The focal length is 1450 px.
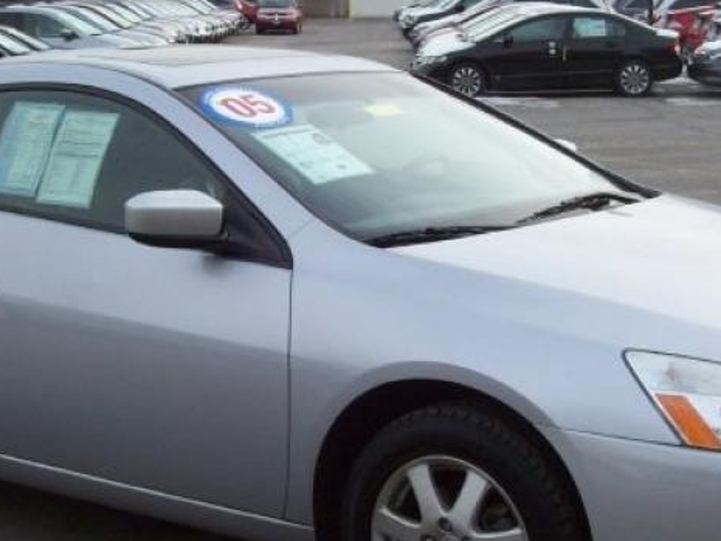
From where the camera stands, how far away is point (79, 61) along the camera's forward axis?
4.51 meters

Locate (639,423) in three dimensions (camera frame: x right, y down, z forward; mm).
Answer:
(619, 340, 3246)

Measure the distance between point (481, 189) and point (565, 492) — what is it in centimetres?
125

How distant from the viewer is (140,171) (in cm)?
418

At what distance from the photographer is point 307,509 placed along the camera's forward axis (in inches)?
147

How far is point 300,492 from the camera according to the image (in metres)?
3.72

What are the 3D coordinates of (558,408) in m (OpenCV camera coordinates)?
(0.45, 0.31, 3.31)

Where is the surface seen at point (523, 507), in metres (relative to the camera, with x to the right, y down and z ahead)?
(0.37, 0.54, 3.35)

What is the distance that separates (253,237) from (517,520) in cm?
103

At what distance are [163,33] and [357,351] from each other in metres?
31.4

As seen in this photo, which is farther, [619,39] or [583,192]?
[619,39]

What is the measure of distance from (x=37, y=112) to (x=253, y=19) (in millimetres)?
54230

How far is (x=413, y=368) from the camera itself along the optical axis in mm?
3470

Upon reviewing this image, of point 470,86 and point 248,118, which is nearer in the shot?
point 248,118

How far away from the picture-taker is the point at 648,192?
486 centimetres

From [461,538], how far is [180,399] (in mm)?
874

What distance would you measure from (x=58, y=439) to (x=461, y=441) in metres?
1.34

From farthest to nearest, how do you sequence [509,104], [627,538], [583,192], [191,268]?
[509,104], [583,192], [191,268], [627,538]

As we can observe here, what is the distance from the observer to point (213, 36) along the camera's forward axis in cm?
4271

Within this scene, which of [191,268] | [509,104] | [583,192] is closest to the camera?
[191,268]

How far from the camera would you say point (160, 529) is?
183 inches

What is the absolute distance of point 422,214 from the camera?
159 inches

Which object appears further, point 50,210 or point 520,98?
point 520,98
